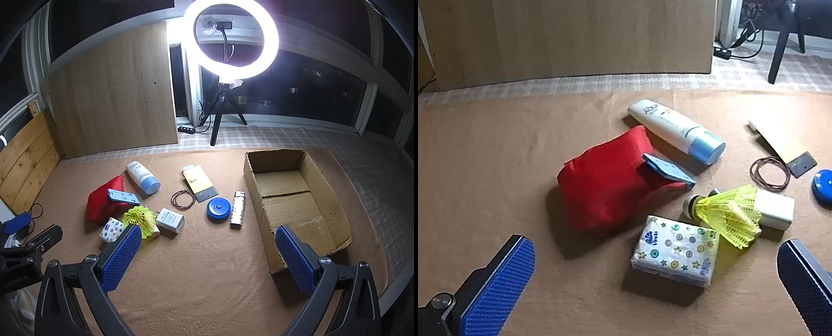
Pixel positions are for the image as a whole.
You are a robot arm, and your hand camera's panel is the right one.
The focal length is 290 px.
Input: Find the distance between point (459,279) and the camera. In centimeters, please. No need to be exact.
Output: 28 cm
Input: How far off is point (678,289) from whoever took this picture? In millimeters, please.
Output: 264 mm
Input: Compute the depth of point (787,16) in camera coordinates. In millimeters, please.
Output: 409 mm
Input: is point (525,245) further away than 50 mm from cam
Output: Yes
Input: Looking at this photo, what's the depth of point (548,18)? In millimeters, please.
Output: 432 mm
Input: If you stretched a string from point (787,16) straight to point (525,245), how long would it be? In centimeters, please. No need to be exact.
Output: 53 cm
